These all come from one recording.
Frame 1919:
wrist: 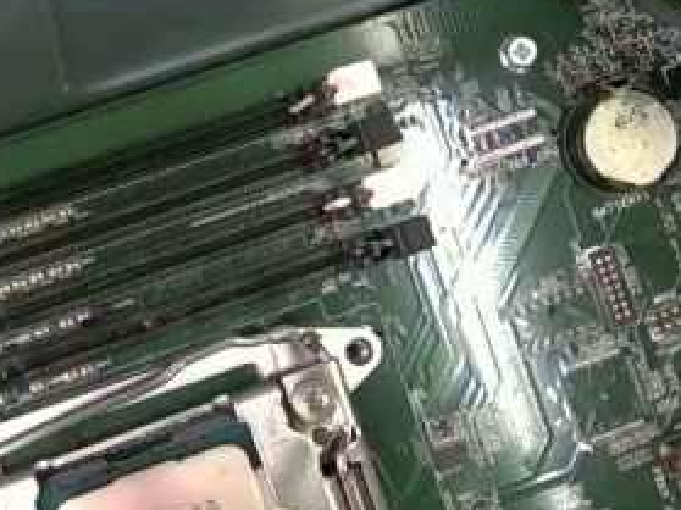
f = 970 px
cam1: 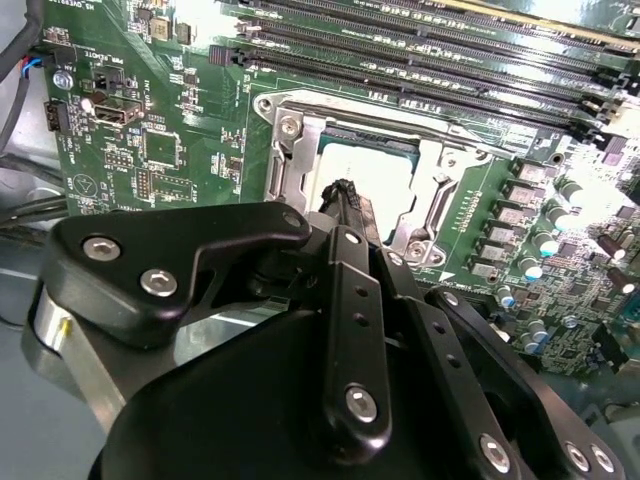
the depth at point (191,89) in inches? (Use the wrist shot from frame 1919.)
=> 7.5 in
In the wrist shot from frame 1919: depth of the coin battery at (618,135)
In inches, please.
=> 8.2 in
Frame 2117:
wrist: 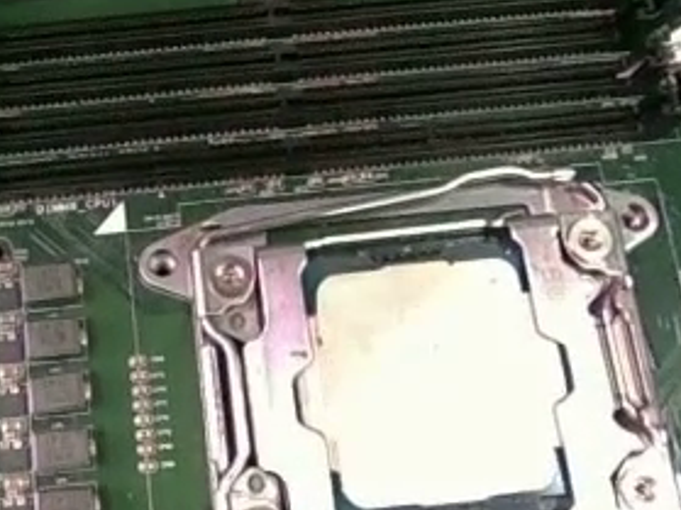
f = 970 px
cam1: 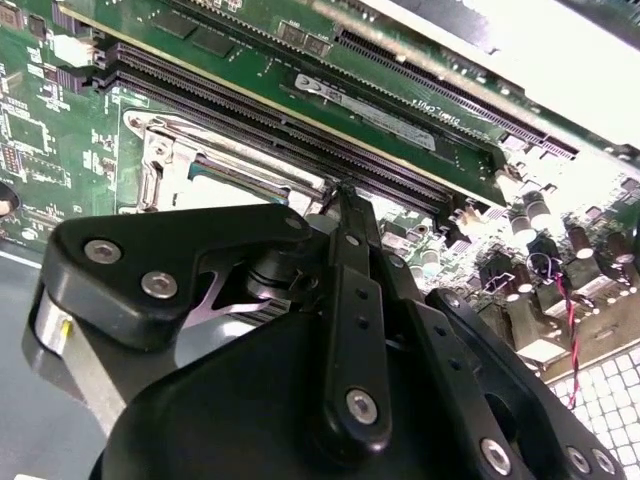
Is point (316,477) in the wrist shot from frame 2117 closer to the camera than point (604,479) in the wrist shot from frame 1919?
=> yes
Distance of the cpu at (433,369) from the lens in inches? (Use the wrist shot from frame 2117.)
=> 7.2 in
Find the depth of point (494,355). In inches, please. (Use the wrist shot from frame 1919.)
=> 8.1 in
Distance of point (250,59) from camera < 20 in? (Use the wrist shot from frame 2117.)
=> yes
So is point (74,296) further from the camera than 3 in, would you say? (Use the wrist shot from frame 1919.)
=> yes
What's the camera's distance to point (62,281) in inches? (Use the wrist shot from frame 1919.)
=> 7.2 in
